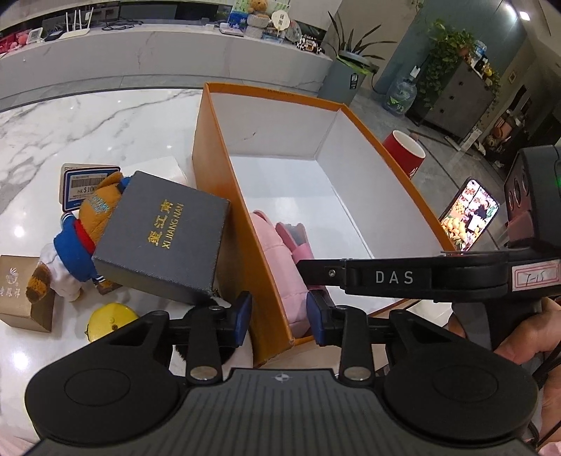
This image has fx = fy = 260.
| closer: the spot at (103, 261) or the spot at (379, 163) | The spot at (103, 261). |
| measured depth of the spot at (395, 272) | 0.12 metres. |
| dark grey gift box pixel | (165, 239) |
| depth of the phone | 0.29 metres. |
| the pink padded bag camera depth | 0.18 metres. |
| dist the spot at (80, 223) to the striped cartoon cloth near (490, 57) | Not in the image. |
